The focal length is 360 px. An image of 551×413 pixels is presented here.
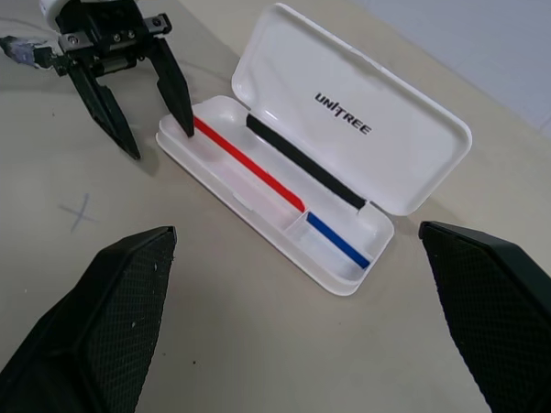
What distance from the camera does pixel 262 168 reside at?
30.2 centimetres

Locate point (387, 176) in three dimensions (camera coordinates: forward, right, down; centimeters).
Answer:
(28.5, 8.8, -2.4)

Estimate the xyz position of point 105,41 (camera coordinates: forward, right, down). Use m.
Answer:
(0.236, -0.112, -0.110)

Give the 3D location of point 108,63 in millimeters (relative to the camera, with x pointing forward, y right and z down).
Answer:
(255, -119, -102)

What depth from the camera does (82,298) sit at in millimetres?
62

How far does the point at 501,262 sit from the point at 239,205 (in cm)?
20.4

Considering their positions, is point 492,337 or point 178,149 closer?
point 492,337

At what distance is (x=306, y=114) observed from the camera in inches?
11.64

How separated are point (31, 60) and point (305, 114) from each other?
0.737 ft

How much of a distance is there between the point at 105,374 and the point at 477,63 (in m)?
0.649

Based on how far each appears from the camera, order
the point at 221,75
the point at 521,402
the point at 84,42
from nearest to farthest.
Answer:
the point at 521,402, the point at 84,42, the point at 221,75

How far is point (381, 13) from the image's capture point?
0.595m

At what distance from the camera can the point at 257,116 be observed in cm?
31.8

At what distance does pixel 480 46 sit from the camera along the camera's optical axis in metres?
0.540

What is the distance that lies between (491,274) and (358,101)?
0.218 m

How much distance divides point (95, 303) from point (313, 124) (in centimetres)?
25.8

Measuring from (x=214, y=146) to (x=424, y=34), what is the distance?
457mm

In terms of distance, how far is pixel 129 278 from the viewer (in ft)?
0.233

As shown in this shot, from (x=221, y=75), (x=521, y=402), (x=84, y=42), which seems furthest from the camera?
(x=221, y=75)

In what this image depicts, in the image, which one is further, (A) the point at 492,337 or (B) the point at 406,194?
(B) the point at 406,194

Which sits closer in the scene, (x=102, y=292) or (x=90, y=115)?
(x=102, y=292)

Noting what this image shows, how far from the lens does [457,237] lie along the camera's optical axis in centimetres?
8.3

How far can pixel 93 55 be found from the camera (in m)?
0.242
